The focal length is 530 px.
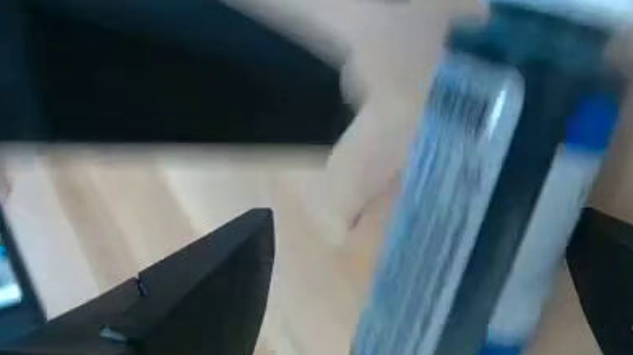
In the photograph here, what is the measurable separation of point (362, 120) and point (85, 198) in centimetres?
17.2

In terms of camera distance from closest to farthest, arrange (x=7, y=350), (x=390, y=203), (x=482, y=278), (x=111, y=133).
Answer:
(x=7, y=350) < (x=111, y=133) < (x=482, y=278) < (x=390, y=203)

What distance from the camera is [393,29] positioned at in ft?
0.444

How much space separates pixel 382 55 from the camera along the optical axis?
0.139 metres

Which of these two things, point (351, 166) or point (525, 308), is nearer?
point (525, 308)

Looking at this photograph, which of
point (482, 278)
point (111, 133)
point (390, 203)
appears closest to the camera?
point (111, 133)

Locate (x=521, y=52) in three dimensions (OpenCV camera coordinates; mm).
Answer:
(34, -20, 82)

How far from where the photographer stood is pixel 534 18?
0.083 metres

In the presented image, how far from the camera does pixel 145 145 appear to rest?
6.6 cm

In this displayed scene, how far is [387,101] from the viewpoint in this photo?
139 millimetres

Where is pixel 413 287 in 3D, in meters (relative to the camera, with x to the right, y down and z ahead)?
(0.018, 0.020, 0.097)

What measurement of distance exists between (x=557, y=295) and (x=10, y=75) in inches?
4.19

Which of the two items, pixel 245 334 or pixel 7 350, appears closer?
pixel 7 350

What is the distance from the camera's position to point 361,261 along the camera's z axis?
150mm

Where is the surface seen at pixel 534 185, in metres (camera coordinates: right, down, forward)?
(0.037, 0.001, 0.085)

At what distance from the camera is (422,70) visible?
0.130 m

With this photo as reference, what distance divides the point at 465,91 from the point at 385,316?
1.80 inches

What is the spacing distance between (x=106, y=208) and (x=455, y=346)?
197 millimetres

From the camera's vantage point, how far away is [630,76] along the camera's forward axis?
0.318ft

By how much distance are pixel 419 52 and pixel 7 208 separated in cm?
29.4

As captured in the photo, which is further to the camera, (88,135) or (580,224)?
(580,224)

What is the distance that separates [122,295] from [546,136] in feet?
0.219

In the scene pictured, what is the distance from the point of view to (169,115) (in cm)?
6.1
